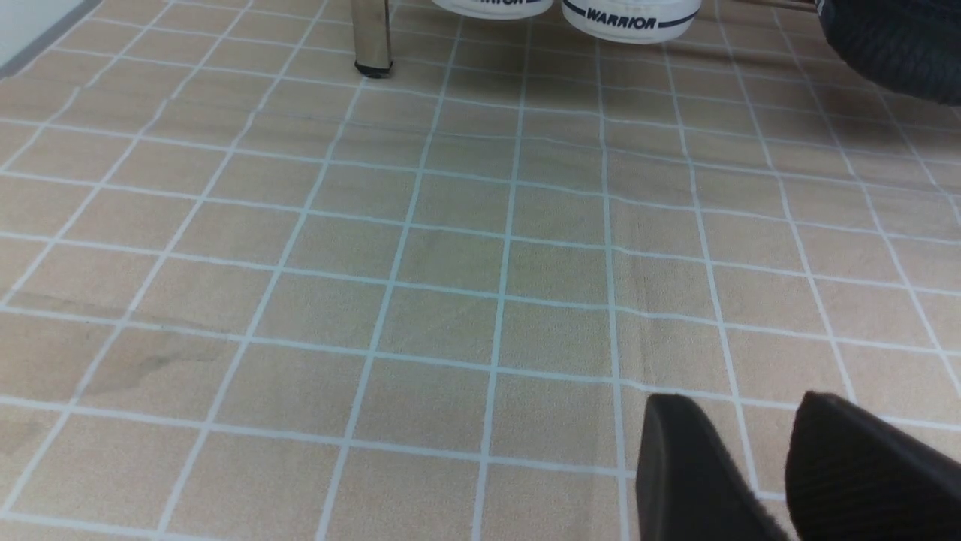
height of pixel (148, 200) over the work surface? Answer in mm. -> Its height is 0 mm.
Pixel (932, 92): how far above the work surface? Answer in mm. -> It's 52 mm up.
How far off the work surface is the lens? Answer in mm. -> The camera is at 220 mm.
